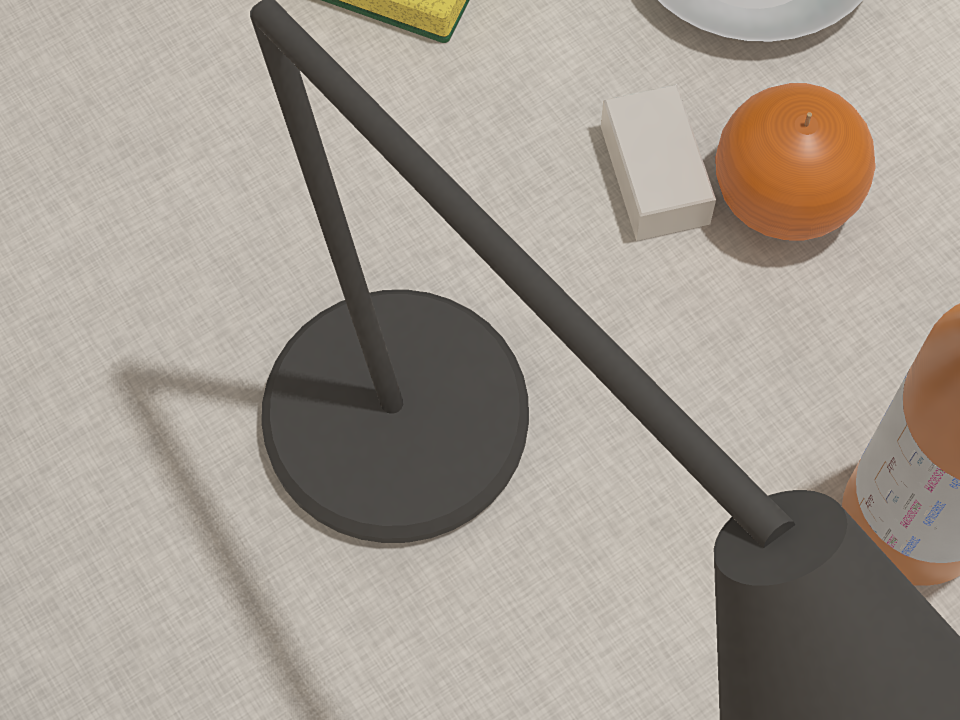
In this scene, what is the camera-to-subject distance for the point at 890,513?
0.838 metres

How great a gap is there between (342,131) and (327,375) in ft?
0.521

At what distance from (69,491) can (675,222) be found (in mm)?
354

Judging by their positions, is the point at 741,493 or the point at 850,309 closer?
the point at 741,493

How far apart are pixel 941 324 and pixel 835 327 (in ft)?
0.690

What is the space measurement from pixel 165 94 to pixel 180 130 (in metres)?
0.026

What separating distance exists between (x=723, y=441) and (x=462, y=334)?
148 millimetres

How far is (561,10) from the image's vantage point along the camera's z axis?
1037mm

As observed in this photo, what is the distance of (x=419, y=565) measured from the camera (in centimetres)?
90.5

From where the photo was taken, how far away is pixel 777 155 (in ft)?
2.998

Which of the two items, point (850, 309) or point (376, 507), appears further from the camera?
point (850, 309)

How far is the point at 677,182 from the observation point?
956 millimetres

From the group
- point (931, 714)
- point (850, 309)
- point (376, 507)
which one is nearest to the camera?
point (931, 714)

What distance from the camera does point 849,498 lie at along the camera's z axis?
89.5cm

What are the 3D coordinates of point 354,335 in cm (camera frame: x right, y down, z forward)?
(-6.6, -1.3, 93.6)

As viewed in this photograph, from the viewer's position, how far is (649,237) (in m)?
0.976

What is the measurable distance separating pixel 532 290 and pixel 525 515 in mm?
357

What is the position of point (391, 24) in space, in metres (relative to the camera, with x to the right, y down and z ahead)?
(-0.052, -0.195, 1.032)

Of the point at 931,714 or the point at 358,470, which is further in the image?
the point at 358,470

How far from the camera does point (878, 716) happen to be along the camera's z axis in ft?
1.667

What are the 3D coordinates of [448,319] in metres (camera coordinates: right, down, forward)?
(-0.017, -0.021, 0.939)

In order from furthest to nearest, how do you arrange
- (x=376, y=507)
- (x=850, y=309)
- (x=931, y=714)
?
1. (x=850, y=309)
2. (x=376, y=507)
3. (x=931, y=714)

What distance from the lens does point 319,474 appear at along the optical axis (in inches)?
35.66
